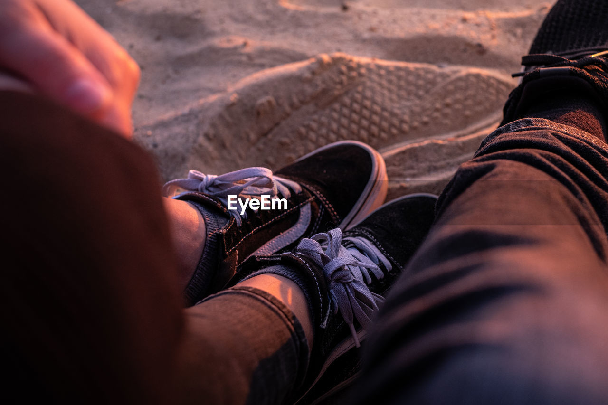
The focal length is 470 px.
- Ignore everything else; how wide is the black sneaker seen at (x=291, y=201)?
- ~93 millimeters.
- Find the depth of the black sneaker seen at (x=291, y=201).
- ~544 millimeters.
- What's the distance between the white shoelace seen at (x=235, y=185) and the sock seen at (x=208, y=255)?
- ~95 millimeters.
